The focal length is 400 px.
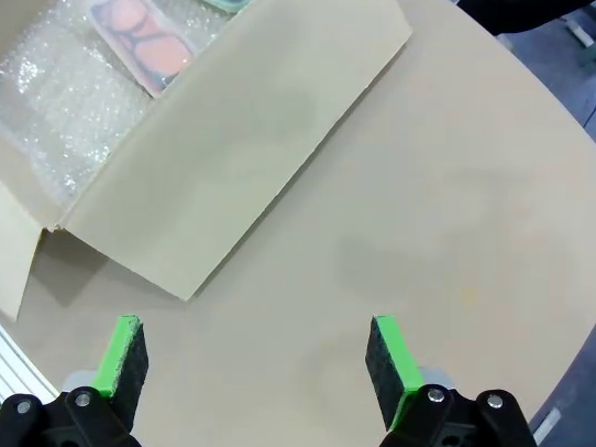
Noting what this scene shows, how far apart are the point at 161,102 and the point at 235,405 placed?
0.272 metres

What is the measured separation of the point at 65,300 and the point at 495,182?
1.458ft

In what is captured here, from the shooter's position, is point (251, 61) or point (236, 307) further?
point (236, 307)

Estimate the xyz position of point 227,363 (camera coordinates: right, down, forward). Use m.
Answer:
(-0.065, 0.129, 0.346)

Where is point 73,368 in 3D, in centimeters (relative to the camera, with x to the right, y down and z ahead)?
(-22.6, 14.7, 33.9)

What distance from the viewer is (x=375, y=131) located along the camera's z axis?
0.363 m

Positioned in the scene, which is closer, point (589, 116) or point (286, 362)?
point (286, 362)

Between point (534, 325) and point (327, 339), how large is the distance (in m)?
0.222

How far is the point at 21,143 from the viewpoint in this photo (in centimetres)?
33.2

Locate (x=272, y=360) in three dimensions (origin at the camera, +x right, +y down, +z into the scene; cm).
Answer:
(-2.3, 12.5, 34.7)

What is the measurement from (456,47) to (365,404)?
37.4 centimetres

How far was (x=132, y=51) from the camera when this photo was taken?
0.355 meters

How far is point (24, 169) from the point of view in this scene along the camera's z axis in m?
0.295

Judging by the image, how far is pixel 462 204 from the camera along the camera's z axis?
36.2 centimetres

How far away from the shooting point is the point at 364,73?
1.133 feet

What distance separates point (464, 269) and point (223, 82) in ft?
0.894

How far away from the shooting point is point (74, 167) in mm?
341

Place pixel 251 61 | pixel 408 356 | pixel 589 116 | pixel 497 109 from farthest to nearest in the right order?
pixel 589 116
pixel 497 109
pixel 251 61
pixel 408 356

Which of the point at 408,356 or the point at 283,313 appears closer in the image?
the point at 408,356

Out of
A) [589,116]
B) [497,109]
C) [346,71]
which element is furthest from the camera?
[589,116]

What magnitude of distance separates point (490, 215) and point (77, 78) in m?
0.443

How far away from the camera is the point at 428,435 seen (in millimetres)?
82

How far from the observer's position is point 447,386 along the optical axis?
3.88 inches
